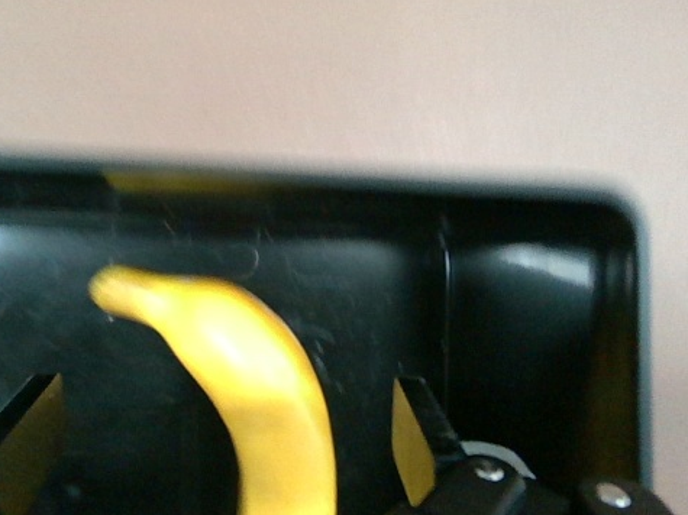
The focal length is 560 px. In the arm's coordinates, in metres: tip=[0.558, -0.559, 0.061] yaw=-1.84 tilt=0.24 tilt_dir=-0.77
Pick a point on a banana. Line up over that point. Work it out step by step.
Banana: pixel (248, 360)
Going straight down, the gripper lands at: (228, 411)
Offset right in the picture ≈ 0.005 m
Offset up in the picture ≈ 0.015 m
Picture right, in the arm's axes = (cos(yaw), sin(yaw)) = (cos(-1.84), sin(-1.84)) = (-0.266, -0.964)
Picture up, in the arm's axes = (-sin(yaw), cos(yaw)) = (0.964, -0.266)
Move = offset right × picture right + offset up × picture up = 0.005 × (-0.266, -0.964) + 0.015 × (0.964, -0.266) = (0.013, -0.009) m
Target = tip + move = (0.558, -0.559) + (0.013, -0.009) = (0.571, -0.568) m
Distance to move = √(0.013² + (-0.009)²) = 0.016 m
Already lined up (within 0.02 m)? 0.016 < 0.02, so yes
